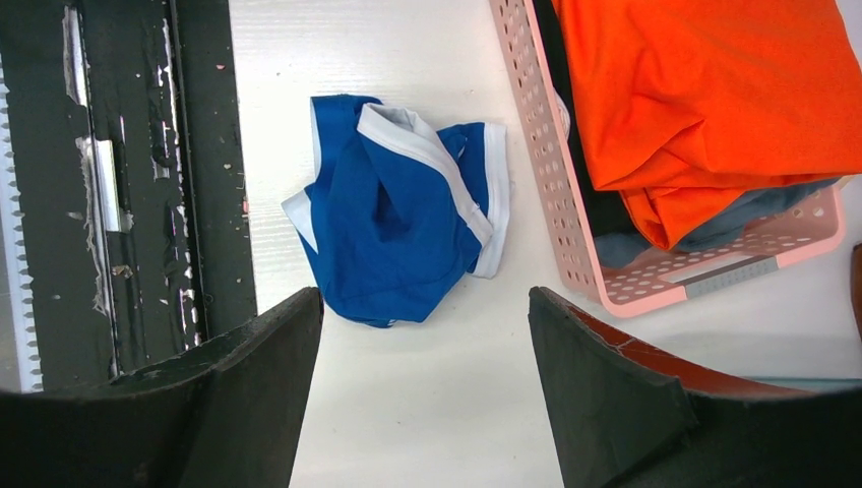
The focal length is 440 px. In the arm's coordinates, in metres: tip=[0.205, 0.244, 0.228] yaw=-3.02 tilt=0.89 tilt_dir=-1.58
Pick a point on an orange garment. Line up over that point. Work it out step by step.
Orange garment: pixel (717, 83)
Spot straight below the gripper: (389, 268)
Error right in the image ≈ 0.218 m
Error up in the image ≈ 0.126 m
Image right, in the arm's axes = (cos(yaw), sin(yaw)) = (cos(-3.02), sin(-3.02)) = (-0.993, -0.121)
Image up, in the arm's axes = (-sin(yaw), cos(yaw)) = (0.121, -0.993)
Move = error right × image right + error up × image up = 0.218 × (-0.993, -0.121) + 0.126 × (0.121, -0.993) = (-0.201, -0.151) m
Goal = tip + move = (0.205, 0.244) + (-0.201, -0.151) = (0.004, 0.093) m
Distance to move = √((-0.201)² + (-0.151)²) = 0.251 m
Lined up before the move (within 0.02 m)? 0.251 ≥ 0.02, so no
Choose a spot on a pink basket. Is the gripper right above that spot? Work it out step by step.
Pink basket: pixel (666, 279)
Spot straight below the gripper: (389, 268)
Error right in the image ≈ 0.214 m
Error up in the image ≈ -0.010 m
Image right, in the arm's axes = (cos(yaw), sin(yaw)) = (cos(-3.02), sin(-3.02)) = (-0.993, -0.121)
Image up, in the arm's axes = (-sin(yaw), cos(yaw)) = (0.121, -0.993)
Move = error right × image right + error up × image up = 0.214 × (-0.993, -0.121) + (-0.010) × (0.121, -0.993) = (-0.214, -0.016) m
Goal = tip + move = (0.205, 0.244) + (-0.214, -0.016) = (-0.009, 0.228) m
Distance to move = √((-0.214)² + (-0.016)²) = 0.215 m
Lined up (within 0.02 m)? 0.215 ≥ 0.02, so no
